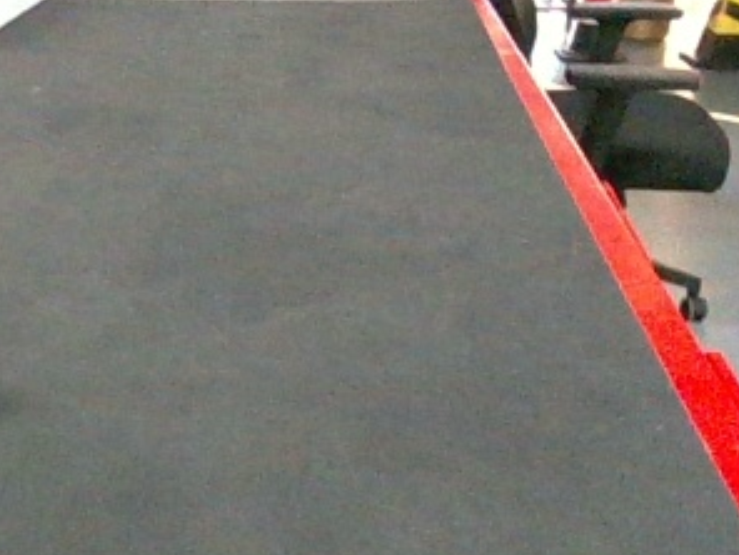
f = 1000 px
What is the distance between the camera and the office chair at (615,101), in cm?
196.7 cm
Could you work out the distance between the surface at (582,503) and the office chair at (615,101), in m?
1.608 m
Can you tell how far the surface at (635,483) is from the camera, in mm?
477 mm
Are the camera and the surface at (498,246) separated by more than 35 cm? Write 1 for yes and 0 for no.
1
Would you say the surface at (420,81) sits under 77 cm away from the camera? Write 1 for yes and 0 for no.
0
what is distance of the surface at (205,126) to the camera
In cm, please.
95.1 cm
